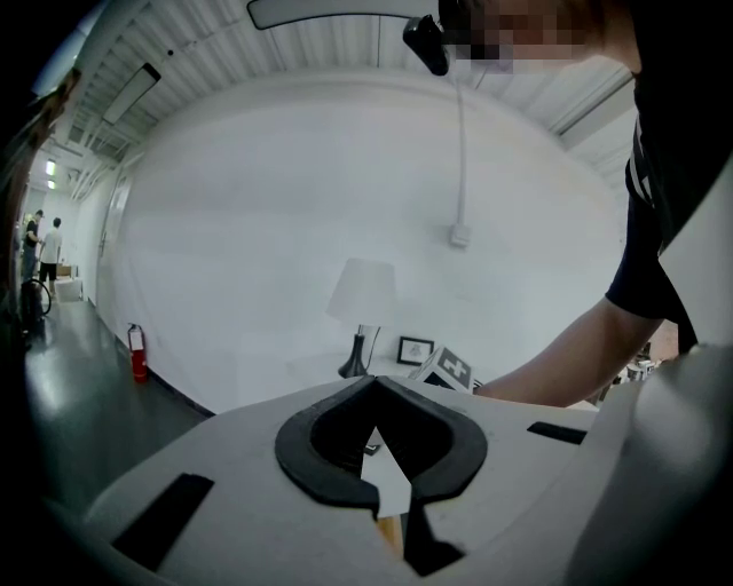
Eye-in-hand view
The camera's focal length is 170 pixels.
Estimate how far from the lens pixel x=332, y=348 is.
a) 41 centimeters
b) 72 centimeters
b
Judge whether pixel x=262, y=240 lies more than 40 centimeters away from the camera.
a) No
b) Yes
b
From the viewpoint of this shot, is pixel x=308, y=259 under 40 centimeters away?
a) Yes
b) No
b
Need depth of pixel x=235, y=279 from the camera.
a) 150 centimeters
b) 72 centimeters
c) 35 centimeters
d) 17 centimeters
b
